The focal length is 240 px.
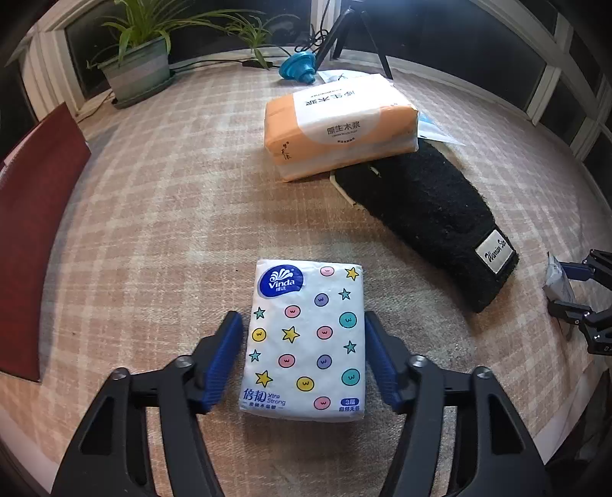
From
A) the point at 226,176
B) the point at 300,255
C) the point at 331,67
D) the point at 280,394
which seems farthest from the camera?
the point at 331,67

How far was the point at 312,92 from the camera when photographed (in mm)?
157

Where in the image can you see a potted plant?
(136,67)

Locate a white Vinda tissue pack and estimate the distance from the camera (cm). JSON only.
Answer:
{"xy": [304, 337], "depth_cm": 9.6}

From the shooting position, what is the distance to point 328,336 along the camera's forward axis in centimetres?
9.6

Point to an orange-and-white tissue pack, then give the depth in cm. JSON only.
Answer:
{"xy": [339, 124], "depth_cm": 13.1}

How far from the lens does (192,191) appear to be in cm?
16.8

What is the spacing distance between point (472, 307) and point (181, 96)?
45.2 cm

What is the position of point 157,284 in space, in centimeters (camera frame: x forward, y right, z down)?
(12.9, -9.2, 2.0)

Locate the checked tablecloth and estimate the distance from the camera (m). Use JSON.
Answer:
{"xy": [161, 214], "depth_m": 0.156}

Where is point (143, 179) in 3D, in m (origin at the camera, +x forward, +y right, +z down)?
(0.178, -0.150, -0.070)

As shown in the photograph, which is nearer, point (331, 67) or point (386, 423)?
point (386, 423)

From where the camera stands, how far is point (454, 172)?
6.47 inches

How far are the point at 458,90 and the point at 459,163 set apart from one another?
413 millimetres

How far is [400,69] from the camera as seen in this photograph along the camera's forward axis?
382 mm

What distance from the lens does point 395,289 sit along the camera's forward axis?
5.23 inches

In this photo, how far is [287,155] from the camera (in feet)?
0.48

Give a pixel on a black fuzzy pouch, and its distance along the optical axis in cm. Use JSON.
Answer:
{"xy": [428, 214], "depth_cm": 14.5}

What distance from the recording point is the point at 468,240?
0.13m

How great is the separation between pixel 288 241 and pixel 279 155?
58mm

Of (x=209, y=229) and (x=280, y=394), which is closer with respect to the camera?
(x=280, y=394)

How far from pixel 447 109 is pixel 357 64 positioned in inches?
9.04
